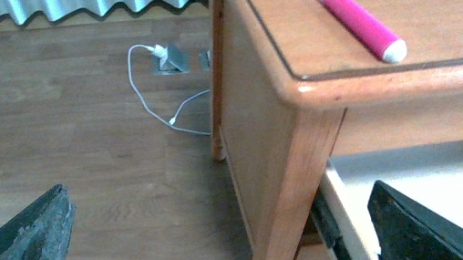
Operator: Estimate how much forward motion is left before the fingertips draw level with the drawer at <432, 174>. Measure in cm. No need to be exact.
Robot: 26 cm.
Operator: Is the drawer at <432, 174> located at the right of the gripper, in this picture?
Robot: Yes.
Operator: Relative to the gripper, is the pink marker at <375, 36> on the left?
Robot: No.
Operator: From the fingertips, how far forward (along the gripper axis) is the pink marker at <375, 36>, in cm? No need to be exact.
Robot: 18 cm.
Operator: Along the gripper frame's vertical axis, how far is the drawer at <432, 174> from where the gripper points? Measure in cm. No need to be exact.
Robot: Down 19 cm.
